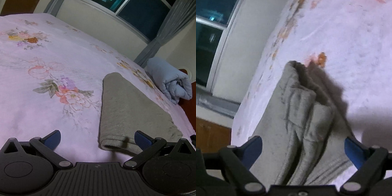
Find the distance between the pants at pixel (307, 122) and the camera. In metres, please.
0.181
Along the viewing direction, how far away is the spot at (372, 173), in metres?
0.063
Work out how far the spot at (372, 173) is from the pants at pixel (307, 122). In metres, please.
0.120
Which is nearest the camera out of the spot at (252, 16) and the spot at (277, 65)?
spot at (277, 65)
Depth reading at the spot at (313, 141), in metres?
0.173
